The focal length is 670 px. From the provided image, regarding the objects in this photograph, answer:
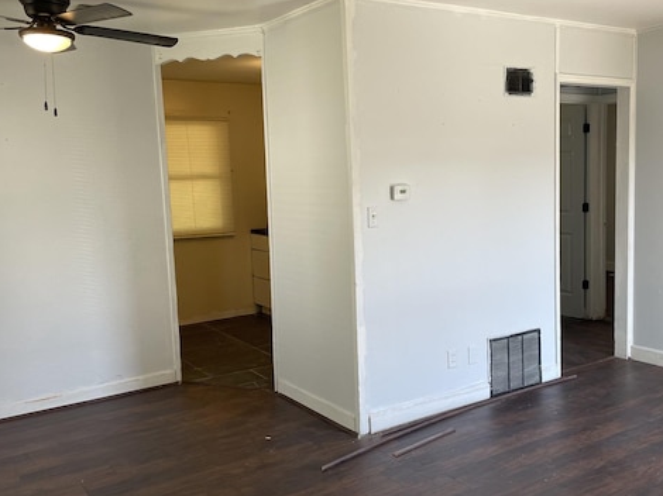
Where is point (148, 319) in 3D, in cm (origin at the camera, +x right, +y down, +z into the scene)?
(-126, 49, 473)

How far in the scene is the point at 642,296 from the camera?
477 centimetres

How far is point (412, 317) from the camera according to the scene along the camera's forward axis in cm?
388

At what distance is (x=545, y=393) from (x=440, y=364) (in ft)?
2.61

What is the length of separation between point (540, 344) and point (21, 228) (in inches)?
134

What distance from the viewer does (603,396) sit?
13.5 feet

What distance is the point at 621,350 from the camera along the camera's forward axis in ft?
16.2

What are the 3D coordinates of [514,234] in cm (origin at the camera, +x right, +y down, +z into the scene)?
(118, -9, 425)

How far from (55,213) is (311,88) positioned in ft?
6.01

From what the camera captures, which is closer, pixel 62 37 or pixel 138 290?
pixel 62 37

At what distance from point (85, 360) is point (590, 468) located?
318 cm

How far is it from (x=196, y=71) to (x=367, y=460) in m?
3.80

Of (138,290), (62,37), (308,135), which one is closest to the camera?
(62,37)

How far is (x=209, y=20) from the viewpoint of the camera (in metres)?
4.09

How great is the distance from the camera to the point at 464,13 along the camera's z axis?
3.88 metres

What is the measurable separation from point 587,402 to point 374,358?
1.41 metres

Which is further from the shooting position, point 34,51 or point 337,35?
point 34,51

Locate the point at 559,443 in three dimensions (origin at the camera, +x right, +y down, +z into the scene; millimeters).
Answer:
(1207, 1036, 3465)

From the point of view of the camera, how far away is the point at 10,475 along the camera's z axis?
3.46 meters

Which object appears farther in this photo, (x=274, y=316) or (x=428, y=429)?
(x=274, y=316)

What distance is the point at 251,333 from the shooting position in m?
6.21

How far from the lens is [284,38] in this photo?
4.05 metres

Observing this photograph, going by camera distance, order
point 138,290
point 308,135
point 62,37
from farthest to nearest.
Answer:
point 138,290, point 308,135, point 62,37
